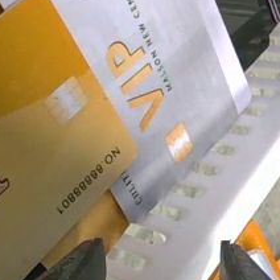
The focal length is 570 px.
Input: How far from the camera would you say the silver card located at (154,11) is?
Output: 16.0 cm.
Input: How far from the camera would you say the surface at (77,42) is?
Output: 14.5 cm.
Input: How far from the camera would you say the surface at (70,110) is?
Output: 14.5 cm.
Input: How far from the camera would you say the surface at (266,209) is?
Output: 25.1 cm.
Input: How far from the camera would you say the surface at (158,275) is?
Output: 15.1 cm.
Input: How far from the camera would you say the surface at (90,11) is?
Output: 14.6 cm.
